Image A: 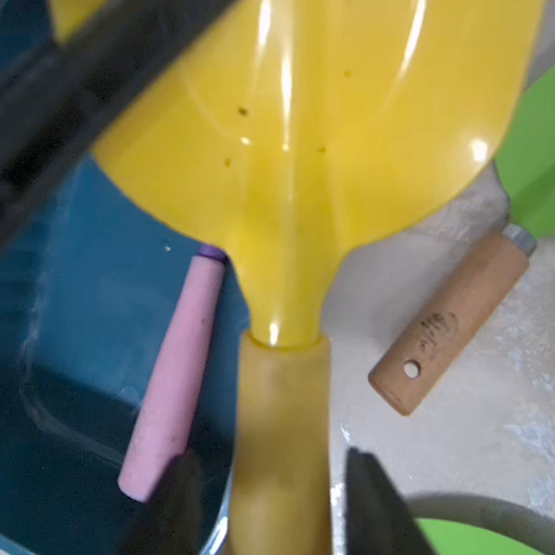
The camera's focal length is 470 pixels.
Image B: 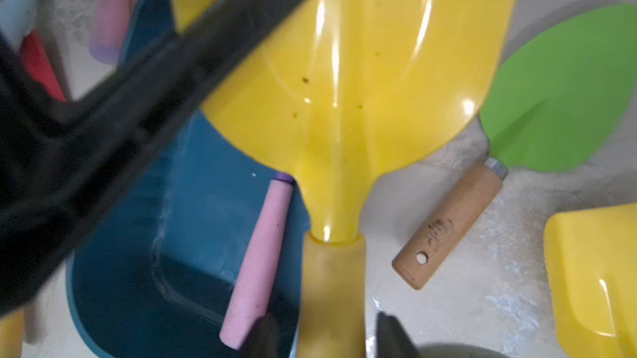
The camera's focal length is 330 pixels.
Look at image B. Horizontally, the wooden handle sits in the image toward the right.
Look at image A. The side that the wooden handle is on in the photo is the right.
